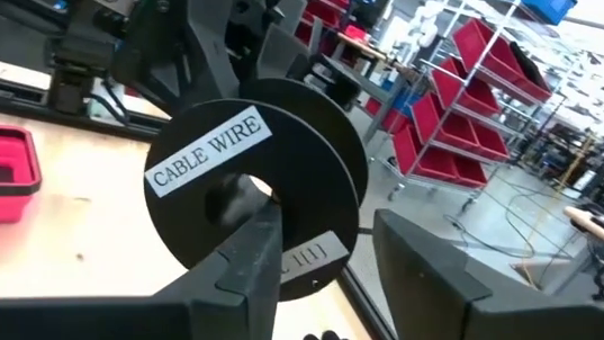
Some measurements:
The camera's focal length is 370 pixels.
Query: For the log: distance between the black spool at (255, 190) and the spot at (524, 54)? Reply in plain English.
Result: Roughly 3.54 m in a straight line.
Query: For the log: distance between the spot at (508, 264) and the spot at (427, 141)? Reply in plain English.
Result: Roughly 1.20 m in a straight line.
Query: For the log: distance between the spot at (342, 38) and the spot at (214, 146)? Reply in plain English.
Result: Roughly 4.08 m in a straight line.
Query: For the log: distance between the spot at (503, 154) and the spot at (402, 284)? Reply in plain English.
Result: Roughly 3.84 m in a straight line.
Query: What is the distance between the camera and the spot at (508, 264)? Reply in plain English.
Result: Maybe 3.00 m.
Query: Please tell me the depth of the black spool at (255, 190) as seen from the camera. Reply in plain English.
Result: Roughly 0.12 m from the viewpoint.
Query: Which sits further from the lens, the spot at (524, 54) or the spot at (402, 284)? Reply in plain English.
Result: That would be the spot at (524, 54).
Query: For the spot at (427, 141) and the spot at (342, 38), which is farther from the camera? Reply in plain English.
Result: The spot at (342, 38) is the farther one.
